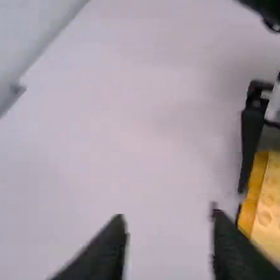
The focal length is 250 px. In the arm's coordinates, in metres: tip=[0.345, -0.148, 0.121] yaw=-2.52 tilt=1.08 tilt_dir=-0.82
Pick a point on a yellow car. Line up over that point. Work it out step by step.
Yellow car: pixel (279, 203)
Where the gripper would land: (210, 272)
Offset right in the image ≈ 0.064 m
Offset up in the image ≈ 0.044 m
Image right, in the arm's axes = (cos(yaw), sin(yaw)) = (cos(-2.52), sin(-2.52)) = (-0.813, -0.582)
Image up, in the arm's axes = (-sin(yaw), cos(yaw)) = (0.582, -0.813)
Move = offset right × image right + offset up × image up = 0.064 × (-0.813, -0.582) + 0.044 × (0.582, -0.813) = (-0.026, -0.073) m
New position = tip + move = (0.345, -0.148) + (-0.026, -0.073) = (0.319, -0.221) m
Length of the move = √((-0.026)² + (-0.073)²) = 0.077 m
Lined up before the move (within 0.02 m)? 0.077 ≥ 0.02, so no
